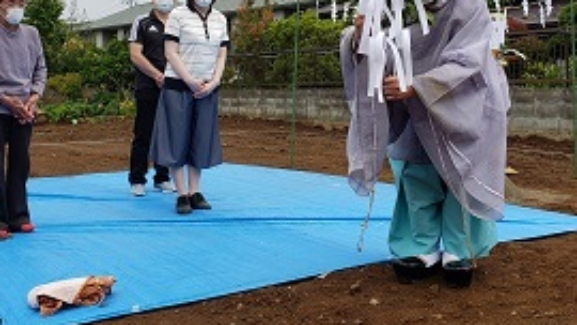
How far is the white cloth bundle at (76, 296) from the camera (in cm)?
275.2
